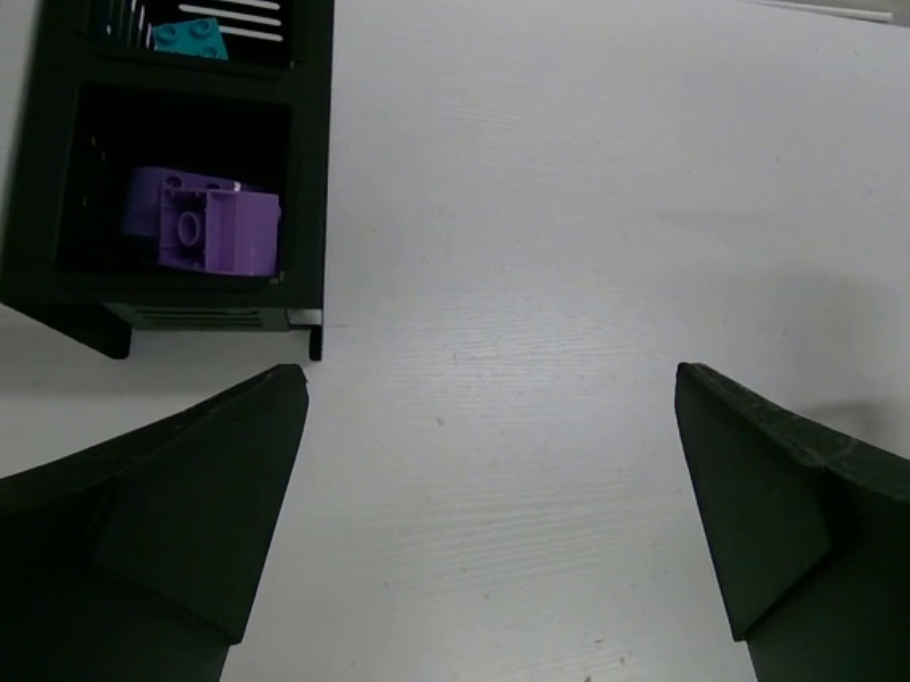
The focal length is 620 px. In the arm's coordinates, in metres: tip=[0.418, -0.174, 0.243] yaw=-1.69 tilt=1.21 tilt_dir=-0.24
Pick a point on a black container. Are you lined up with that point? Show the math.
Black container: pixel (115, 105)
Going straight down, the gripper lands at: (386, 449)
Error right in the image ~ -0.125 m
Error up in the image ~ 0.122 m
Image right, in the arm's axes = (cos(yaw), sin(yaw)) = (cos(-1.69), sin(-1.69)) = (-0.119, -0.993)
Image up, in the arm's axes = (-sin(yaw), cos(yaw)) = (0.993, -0.119)
Move = error right * image right + error up * image up = -0.125 * (-0.119, -0.993) + 0.122 * (0.993, -0.119) = (0.136, 0.110) m
Target = tip + move = (0.418, -0.174) + (0.136, 0.110) = (0.554, -0.064) m
Distance to move = sqrt(0.136**2 + 0.110**2) = 0.175 m
Lined up (within 0.02 m)? 0.175 >= 0.02, so no
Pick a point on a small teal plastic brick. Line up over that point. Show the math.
Small teal plastic brick: pixel (196, 38)
Going straight down, the gripper lands at: (386, 449)
Error right in the image ~ -0.112 m
Error up in the image ~ 0.194 m
Image right, in the arm's axes = (cos(yaw), sin(yaw)) = (cos(-1.69), sin(-1.69)) = (-0.119, -0.993)
Image up, in the arm's axes = (-sin(yaw), cos(yaw)) = (0.993, -0.119)
Move = error right * image right + error up * image up = -0.112 * (-0.119, -0.993) + 0.194 * (0.993, -0.119) = (0.206, 0.088) m
Target = tip + move = (0.418, -0.174) + (0.206, 0.088) = (0.624, -0.086) m
Distance to move = sqrt(0.206**2 + 0.088**2) = 0.224 m
Already lined up (within 0.02 m)? 0.224 >= 0.02, so no
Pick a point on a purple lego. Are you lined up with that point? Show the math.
Purple lego: pixel (213, 232)
Going straight down, the gripper lands at: (386, 449)
Error right in the image ~ -0.081 m
Error up in the image ~ 0.067 m
Image right, in the arm's axes = (cos(yaw), sin(yaw)) = (cos(-1.69), sin(-1.69)) = (-0.119, -0.993)
Image up, in the arm's axes = (-sin(yaw), cos(yaw)) = (0.993, -0.119)
Move = error right * image right + error up * image up = -0.081 * (-0.119, -0.993) + 0.067 * (0.993, -0.119) = (0.076, 0.072) m
Target = tip + move = (0.418, -0.174) + (0.076, 0.072) = (0.494, -0.102) m
Distance to move = sqrt(0.076**2 + 0.072**2) = 0.105 m
Lined up (within 0.02 m)? 0.105 >= 0.02, so no
